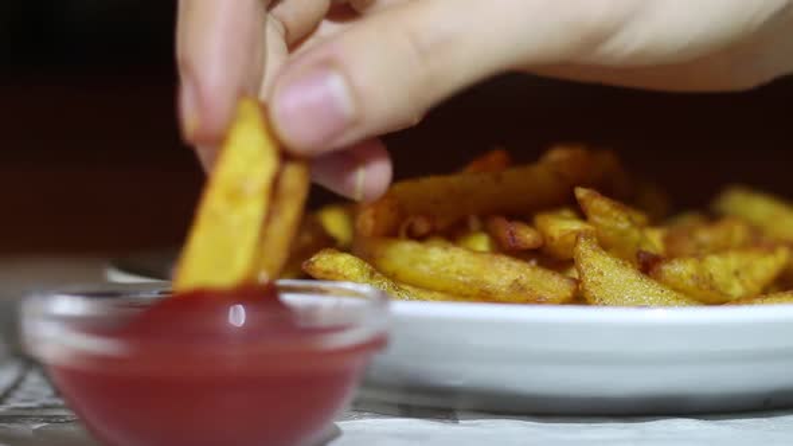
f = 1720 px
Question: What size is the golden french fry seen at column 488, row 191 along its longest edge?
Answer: 7 centimetres.

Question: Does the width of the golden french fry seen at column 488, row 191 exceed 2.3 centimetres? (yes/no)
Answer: No.

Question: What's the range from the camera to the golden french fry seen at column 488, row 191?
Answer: 47 centimetres.

